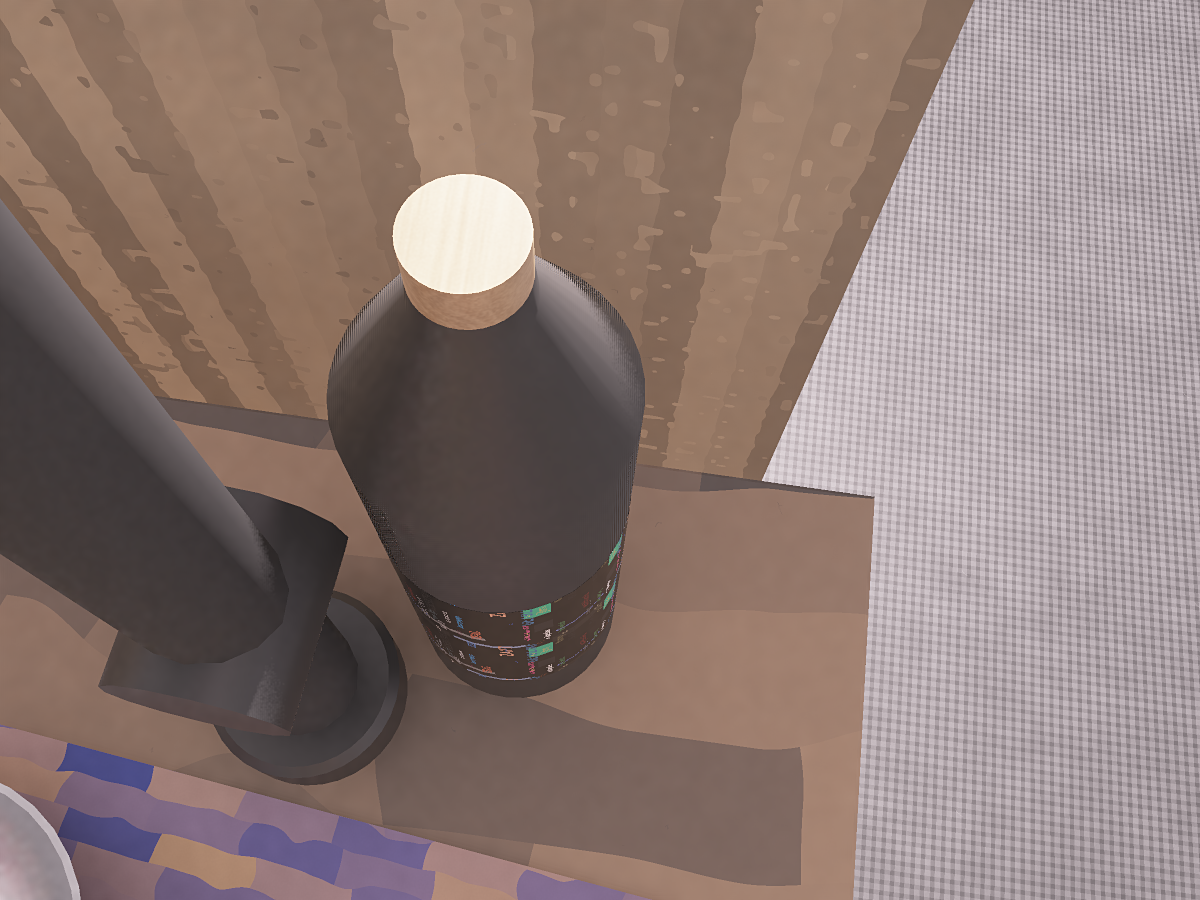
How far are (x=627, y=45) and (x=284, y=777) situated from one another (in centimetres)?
39.5

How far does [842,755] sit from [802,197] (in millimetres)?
346

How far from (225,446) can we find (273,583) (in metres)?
0.234

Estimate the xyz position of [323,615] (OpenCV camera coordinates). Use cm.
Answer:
(-9.1, 5.4, 38.2)

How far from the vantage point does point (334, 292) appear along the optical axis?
902mm

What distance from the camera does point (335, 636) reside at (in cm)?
44.2

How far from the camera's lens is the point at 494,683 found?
19.40 inches

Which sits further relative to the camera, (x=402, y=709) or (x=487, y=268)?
(x=402, y=709)

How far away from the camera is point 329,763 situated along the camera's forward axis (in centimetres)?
47.4

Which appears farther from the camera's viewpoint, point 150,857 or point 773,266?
point 773,266

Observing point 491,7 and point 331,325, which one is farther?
point 331,325

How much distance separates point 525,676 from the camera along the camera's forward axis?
476 mm

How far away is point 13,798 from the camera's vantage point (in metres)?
0.463

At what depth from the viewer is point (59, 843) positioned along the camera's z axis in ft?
1.500

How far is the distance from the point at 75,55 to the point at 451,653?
44.9 centimetres

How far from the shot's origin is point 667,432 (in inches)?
41.80

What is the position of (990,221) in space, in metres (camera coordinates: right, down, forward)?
(0.582, -0.341, 1.730)
